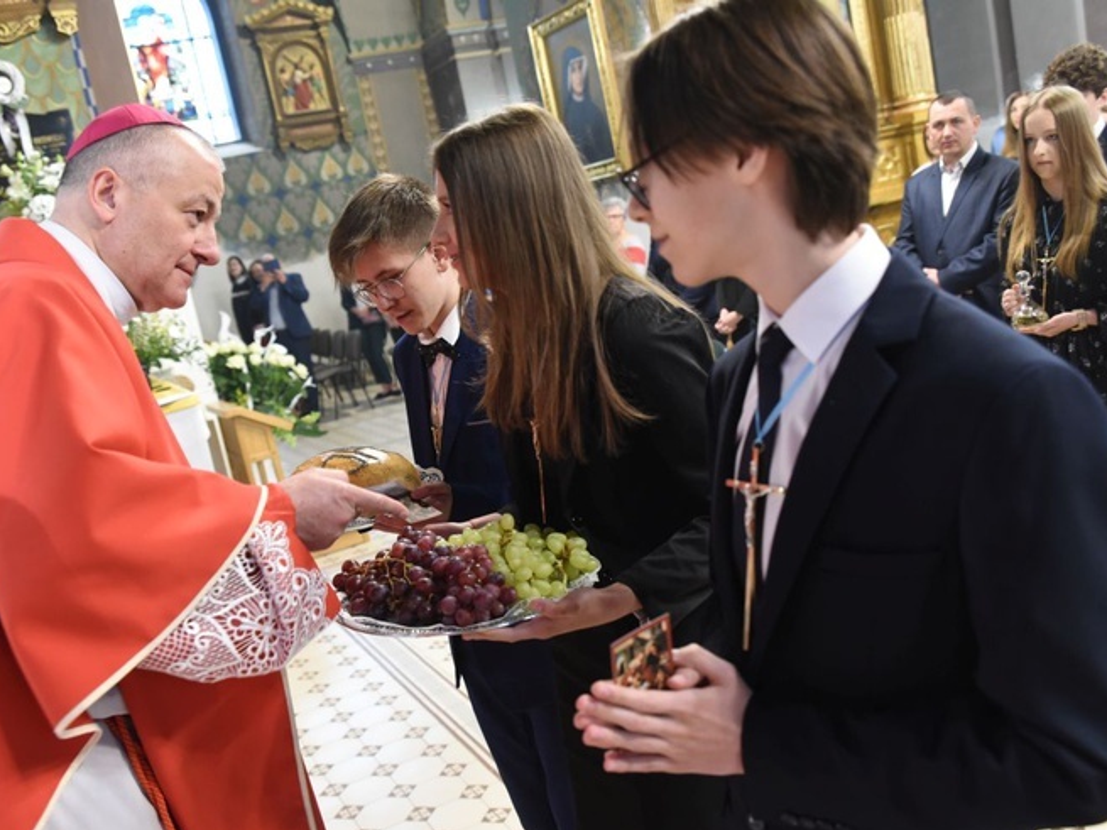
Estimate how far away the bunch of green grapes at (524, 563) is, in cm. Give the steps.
Edge pixels: (450, 537), (594, 582)
Real size ≈ 29.4 cm
Size in pixels = sqrt((594 - 450)^2 + (582 - 537)^2) = 151 px
Focal length ≈ 930 px
Distance = focal length * real size / size in pixels = 930 * 29.4 / 151 = 181.1 cm
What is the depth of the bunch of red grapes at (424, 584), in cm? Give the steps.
Edge pixels: (342, 563), (516, 599)
Real size ≈ 34.5 cm
Size in pixels = sqrt((516 - 342)^2 + (599 - 563)^2) = 178 px
Distance = focal length * real size / size in pixels = 930 * 34.5 / 178 = 180.3 cm
